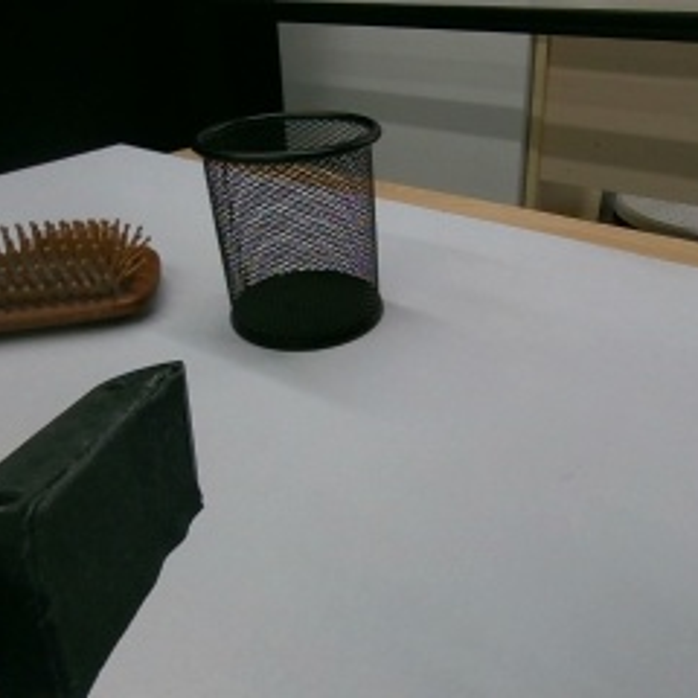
Query: how big is the pen cup at pixel (289, 161) lengthwise
Give it in meters.
Result: 0.125
Query: Please check if the pen cup at pixel (289, 161)'s width goes beyond 0.1 m.
Result: no
Query: Tell which is farther away: the pen cup at pixel (289, 161) or the hairbrush at pixel (68, 271).
Result: hairbrush
